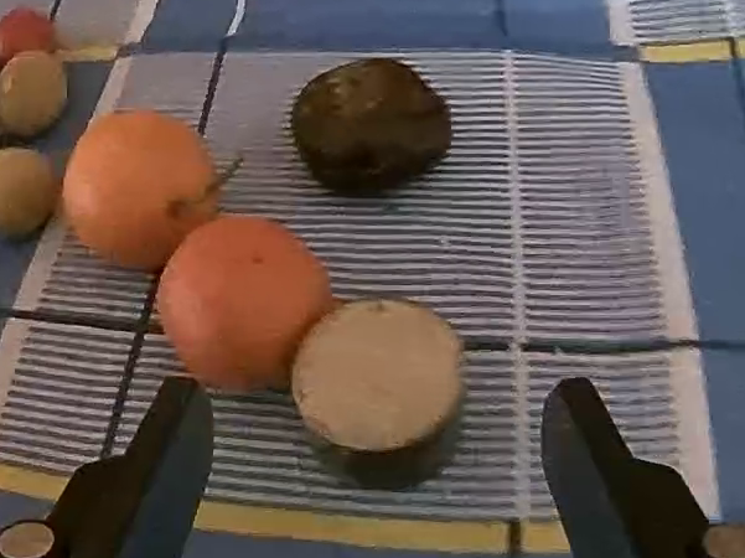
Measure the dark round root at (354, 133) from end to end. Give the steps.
True size ≈ 4.1 cm
Opposite edges: (300, 161), (437, 92)
Size in the image = √((437 - 300)² + (161 - 92)²) = 153 px
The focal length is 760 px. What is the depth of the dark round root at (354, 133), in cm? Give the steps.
Distance = focal length · true size / size in the image = 760 · 4.1 / 153 = 20.4 cm
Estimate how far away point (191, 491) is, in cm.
10.6
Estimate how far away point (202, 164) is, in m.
0.186
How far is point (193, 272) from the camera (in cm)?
15.9
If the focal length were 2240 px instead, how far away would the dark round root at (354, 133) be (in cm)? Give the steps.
Distance = focal length · true size / size in the image = 2240 · 4.1 / 153 = 60.0 cm
